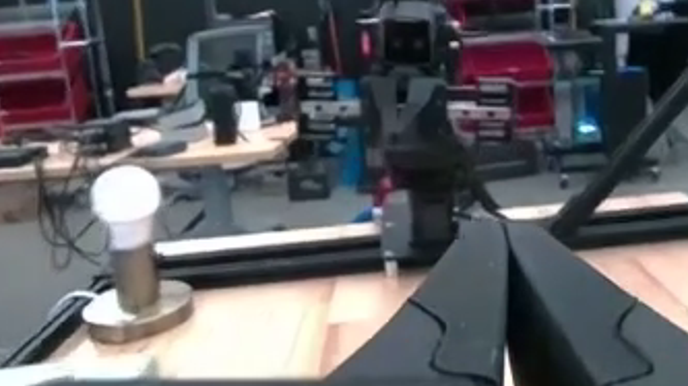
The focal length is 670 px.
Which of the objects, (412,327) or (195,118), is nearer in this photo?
(412,327)

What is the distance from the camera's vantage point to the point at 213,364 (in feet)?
1.97

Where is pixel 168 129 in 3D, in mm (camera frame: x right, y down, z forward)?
(-550, -208, 2227)

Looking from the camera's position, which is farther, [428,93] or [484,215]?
[484,215]

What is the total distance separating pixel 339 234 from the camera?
860mm

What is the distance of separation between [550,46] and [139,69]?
261.8cm

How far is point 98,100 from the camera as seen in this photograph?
461.7 centimetres

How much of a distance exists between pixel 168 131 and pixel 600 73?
2.60 meters

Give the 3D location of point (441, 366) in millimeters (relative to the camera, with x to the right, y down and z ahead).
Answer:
(9, 16, 62)

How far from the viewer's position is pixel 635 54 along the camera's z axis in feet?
12.21

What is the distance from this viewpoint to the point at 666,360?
6.0 cm

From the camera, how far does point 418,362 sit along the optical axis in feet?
0.21

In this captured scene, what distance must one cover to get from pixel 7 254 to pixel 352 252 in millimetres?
3386

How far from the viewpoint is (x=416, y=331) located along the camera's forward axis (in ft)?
0.23

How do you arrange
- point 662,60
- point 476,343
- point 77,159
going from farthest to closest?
point 662,60 → point 77,159 → point 476,343

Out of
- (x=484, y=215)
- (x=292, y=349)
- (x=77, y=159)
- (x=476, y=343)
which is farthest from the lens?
(x=77, y=159)

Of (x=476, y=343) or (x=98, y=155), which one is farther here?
(x=98, y=155)

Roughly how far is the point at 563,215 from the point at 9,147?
6.719 ft

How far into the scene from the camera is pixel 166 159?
1.98 metres

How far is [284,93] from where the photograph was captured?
8.822 ft

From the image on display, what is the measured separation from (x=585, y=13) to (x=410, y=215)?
148.17 inches

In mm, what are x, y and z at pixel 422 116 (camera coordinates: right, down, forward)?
(62, -60, 516)
